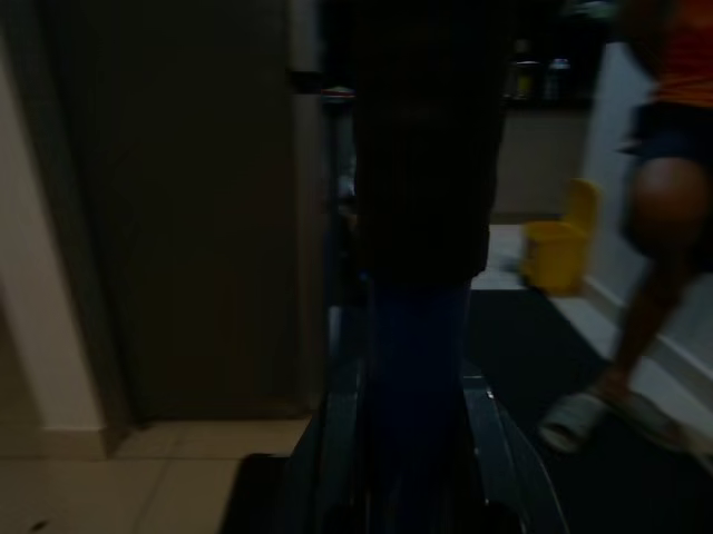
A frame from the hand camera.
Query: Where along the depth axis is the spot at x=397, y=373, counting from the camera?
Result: 0.074 metres.
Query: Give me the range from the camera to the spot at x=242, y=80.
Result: 0.912 metres.
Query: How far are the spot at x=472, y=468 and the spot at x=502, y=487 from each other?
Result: 0.006 metres.
